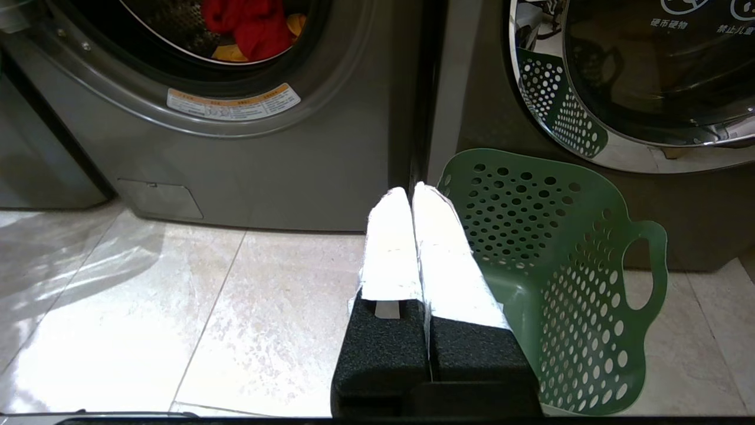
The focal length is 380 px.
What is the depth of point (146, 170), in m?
0.773
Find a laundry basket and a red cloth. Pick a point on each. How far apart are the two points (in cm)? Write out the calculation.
Laundry basket: at (551, 231), depth ≈ 69.5 cm
Red cloth: at (250, 19), depth ≈ 73.1 cm
Difference across the image ≈ 69.2 cm
Depth difference = 73.1 − 69.5 = 3.6 cm
Total distance = √(difference across the image² + depth difference²) = √(69.2² + 3.6²) = 69.3 cm
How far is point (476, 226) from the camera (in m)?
0.747
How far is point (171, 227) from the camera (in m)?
0.910
